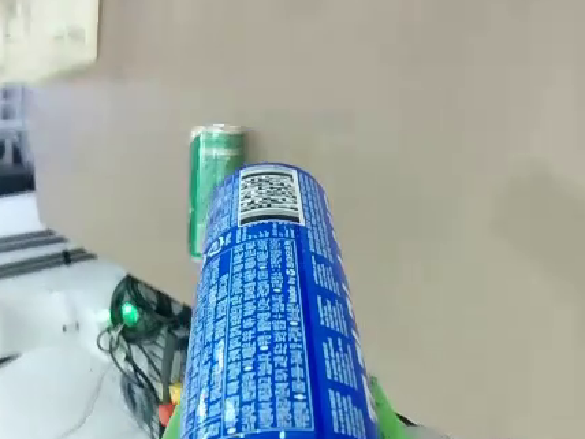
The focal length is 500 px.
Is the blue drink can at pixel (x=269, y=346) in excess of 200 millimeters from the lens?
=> No
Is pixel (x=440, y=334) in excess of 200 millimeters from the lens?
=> Yes
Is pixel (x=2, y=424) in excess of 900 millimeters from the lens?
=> Yes
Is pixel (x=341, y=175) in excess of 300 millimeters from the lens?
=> Yes
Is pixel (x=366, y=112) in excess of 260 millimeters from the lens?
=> Yes
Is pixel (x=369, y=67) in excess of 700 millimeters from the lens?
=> No
